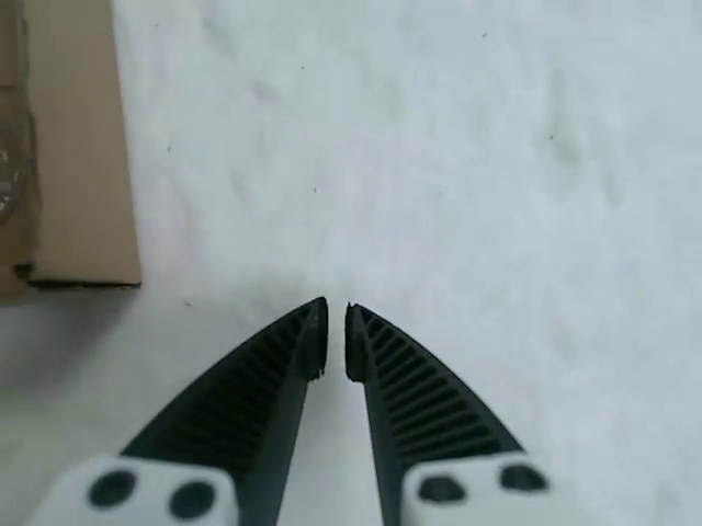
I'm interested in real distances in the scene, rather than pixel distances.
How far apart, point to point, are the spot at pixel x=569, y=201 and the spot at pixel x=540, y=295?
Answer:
3.3 cm
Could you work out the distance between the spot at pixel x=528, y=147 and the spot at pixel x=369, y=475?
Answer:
11.7 cm
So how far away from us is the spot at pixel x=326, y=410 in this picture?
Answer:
15.8 cm
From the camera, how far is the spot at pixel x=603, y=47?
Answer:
16.6 cm
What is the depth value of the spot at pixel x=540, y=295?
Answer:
16.2 cm
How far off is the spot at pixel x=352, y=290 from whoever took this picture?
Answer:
15.9 cm
